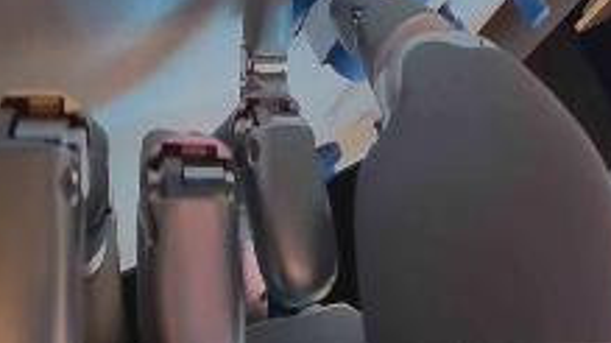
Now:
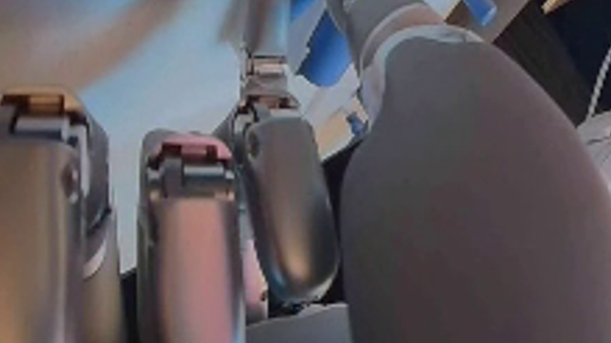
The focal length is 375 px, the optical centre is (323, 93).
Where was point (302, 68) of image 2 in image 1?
[335, 53]
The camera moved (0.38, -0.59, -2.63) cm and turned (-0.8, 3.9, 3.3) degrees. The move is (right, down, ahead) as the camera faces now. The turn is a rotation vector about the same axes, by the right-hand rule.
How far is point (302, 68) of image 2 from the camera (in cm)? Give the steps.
Match in image 1: (335, 53)
Lens distortion: too large to triangulate
Estimated depth ≈ 19.0 cm
